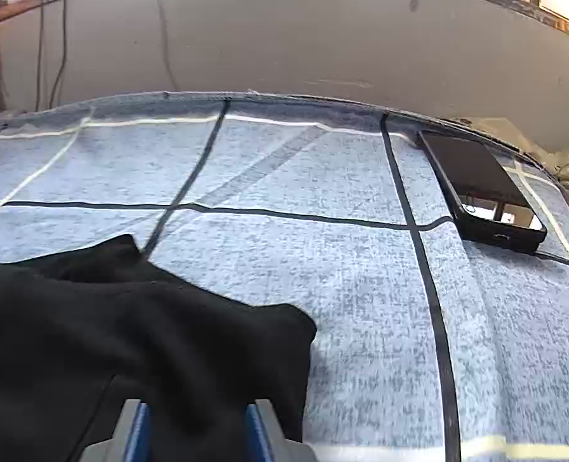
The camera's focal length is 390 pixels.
**Question:** Which of the two, the surface at <412, 346> or the black phone, is further from the camera?
**Answer:** black phone

**Question:** Is the surface at <487, 409> more distant from the camera than 72 mm?
**Answer:** yes

**Question:** Say which is more distant from the camera: the surface at <317, 356> or the surface at <331, 208>.
**Answer:** surface at <331, 208>

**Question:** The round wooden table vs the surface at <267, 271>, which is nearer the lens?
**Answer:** not in view

